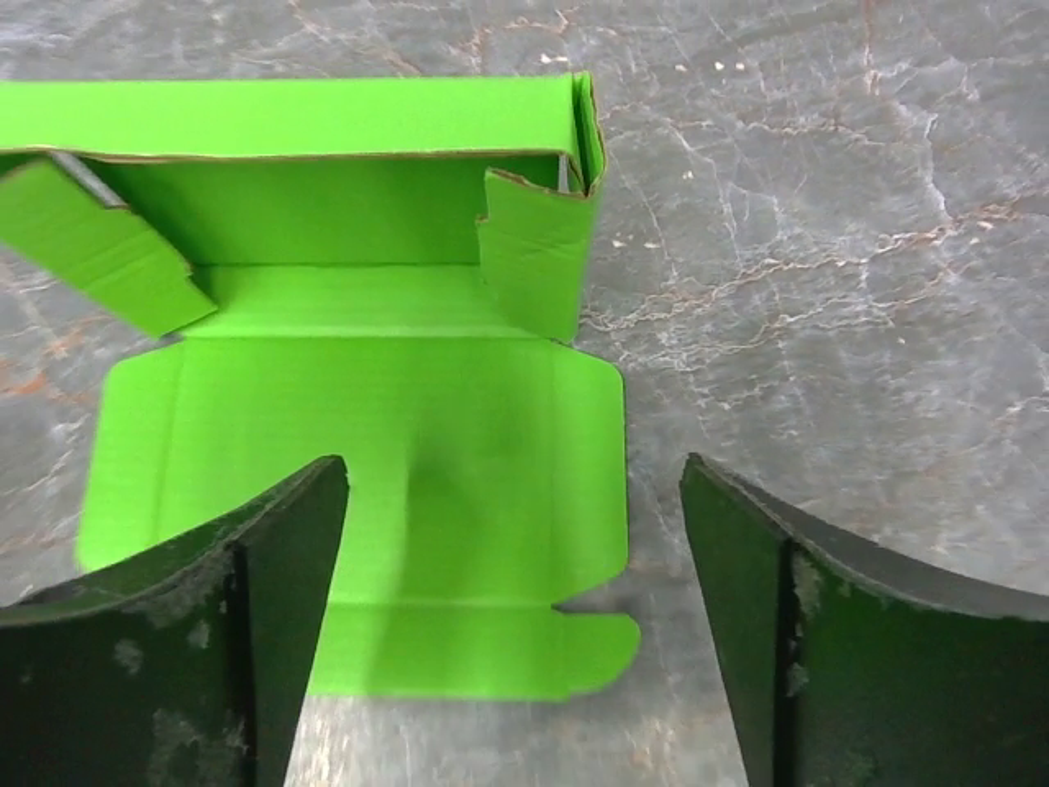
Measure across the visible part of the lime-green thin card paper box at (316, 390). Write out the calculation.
True size ≈ 16.0 cm
Edges: (103, 394), (619, 386)
Size in pixels = √((619 − 103)² + (394 − 386)²) = 516 px
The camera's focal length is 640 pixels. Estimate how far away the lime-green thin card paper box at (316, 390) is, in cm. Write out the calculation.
Depth = focal length × true size ÷ size in pixels = 640 × 16.0 ÷ 516 = 19.8 cm
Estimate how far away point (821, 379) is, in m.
0.195
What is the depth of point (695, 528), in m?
0.143
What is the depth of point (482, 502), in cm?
18.7
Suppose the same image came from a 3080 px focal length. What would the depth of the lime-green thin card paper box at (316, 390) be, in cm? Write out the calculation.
Depth = focal length × true size ÷ size in pixels = 3080 × 16.0 ÷ 516 = 95.5 cm
